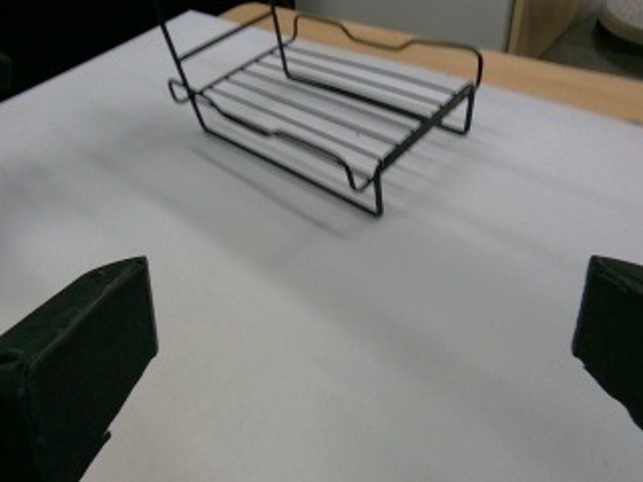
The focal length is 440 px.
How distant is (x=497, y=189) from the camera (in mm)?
286

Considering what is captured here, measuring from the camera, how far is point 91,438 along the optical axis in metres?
0.070

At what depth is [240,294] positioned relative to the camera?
25.8 cm

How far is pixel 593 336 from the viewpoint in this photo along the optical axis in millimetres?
86

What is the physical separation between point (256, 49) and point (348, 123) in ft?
0.656

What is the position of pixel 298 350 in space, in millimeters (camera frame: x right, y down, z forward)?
(-12, 57, 228)

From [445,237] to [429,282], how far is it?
0.116 feet

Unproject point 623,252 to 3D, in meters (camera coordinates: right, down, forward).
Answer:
(0.167, 0.006, 0.239)

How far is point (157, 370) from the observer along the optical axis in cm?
23.1

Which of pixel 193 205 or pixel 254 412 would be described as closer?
pixel 254 412

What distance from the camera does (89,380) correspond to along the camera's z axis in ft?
0.227

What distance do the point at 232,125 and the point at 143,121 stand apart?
96mm

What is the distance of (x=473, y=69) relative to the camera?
42.4 cm

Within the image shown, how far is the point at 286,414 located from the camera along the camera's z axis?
20.5 centimetres

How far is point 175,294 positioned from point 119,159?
176 millimetres

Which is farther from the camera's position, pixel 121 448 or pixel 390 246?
pixel 390 246

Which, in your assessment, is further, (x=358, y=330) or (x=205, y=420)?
(x=358, y=330)

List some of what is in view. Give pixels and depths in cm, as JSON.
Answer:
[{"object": "rack", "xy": [340, 111], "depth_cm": 37.7}]
